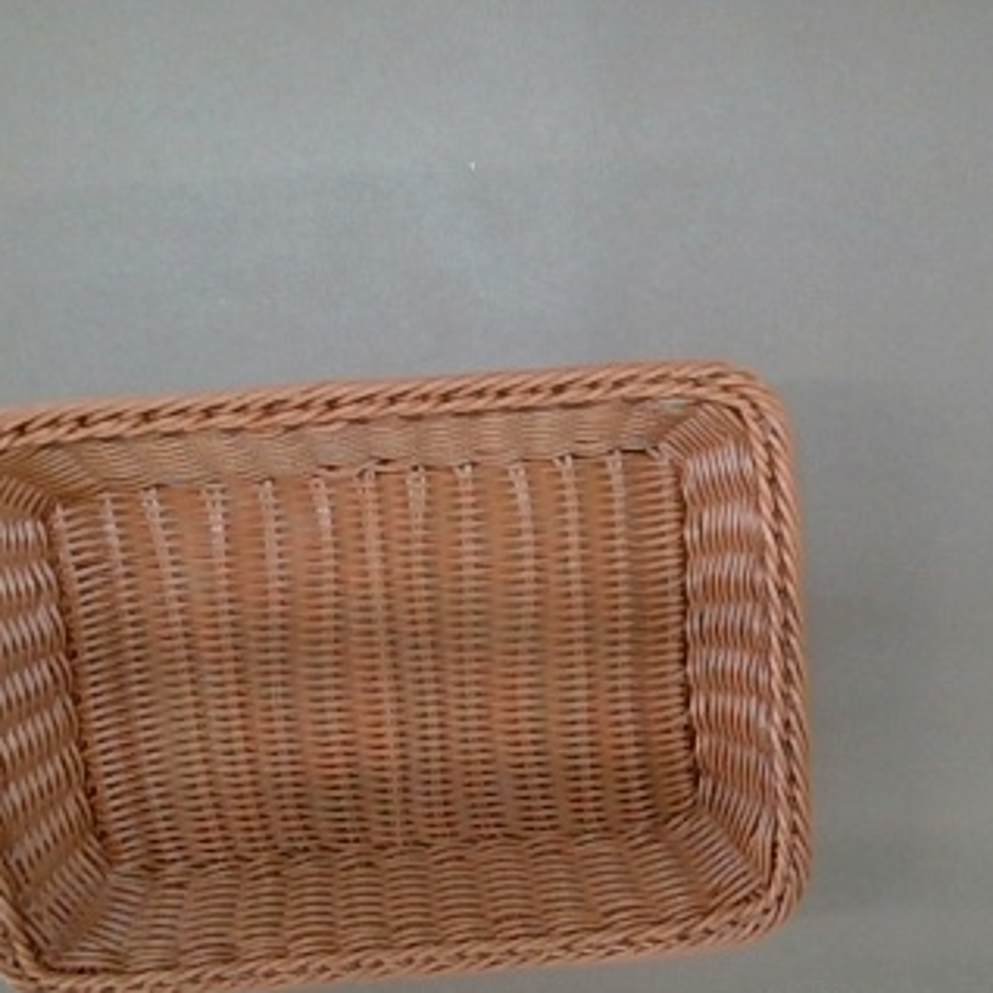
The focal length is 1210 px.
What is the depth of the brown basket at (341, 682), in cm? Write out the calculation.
Physical size ≈ 23.6 cm
Edge pixels: (343, 386), (394, 971)
Apparent size = √((394 − 343)² + (971 − 386)²) = 587 px
Depth = focal length × physical size / apparent size = 1210 × 23.6 / 587 = 48.6 cm
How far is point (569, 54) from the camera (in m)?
0.504
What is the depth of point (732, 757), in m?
0.524
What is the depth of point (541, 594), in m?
0.535
